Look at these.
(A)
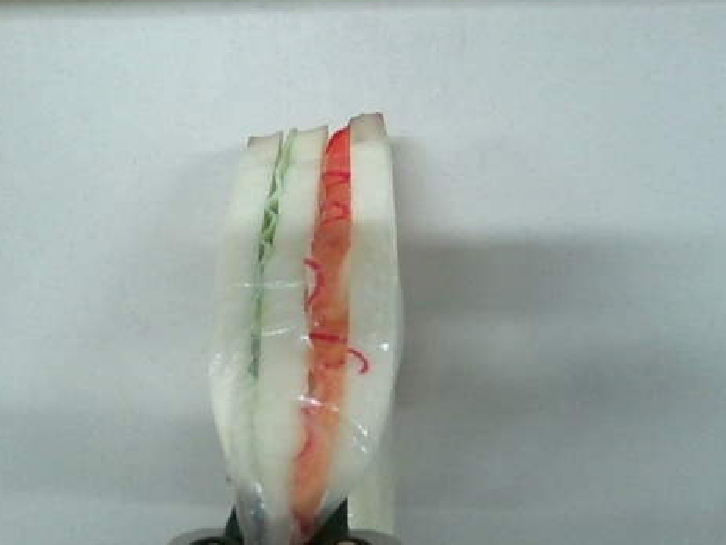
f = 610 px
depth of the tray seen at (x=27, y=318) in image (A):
24.1 centimetres.
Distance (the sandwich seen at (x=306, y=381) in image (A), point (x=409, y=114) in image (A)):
12.1 centimetres.
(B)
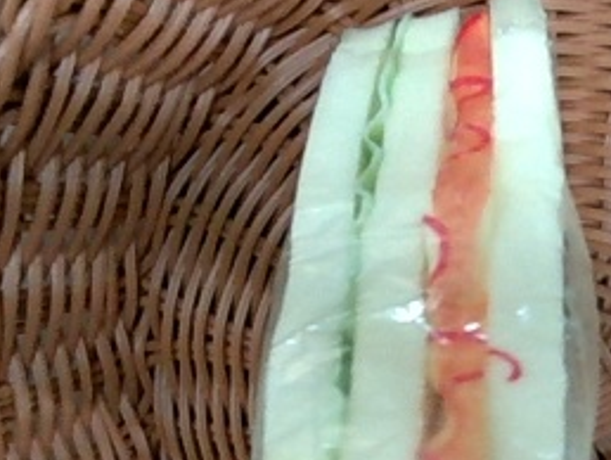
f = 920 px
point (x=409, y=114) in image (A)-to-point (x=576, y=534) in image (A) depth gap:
3.9 centimetres.
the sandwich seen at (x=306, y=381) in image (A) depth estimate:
14.8 centimetres.
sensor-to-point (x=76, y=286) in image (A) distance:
23.9 centimetres.
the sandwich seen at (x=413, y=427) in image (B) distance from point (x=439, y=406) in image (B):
0.5 centimetres.
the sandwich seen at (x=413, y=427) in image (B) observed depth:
13.9 centimetres.
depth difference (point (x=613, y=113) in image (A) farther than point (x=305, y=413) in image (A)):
8.7 centimetres.
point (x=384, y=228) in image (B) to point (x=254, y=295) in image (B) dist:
7.9 centimetres.
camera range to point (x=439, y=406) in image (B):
14.1 centimetres.
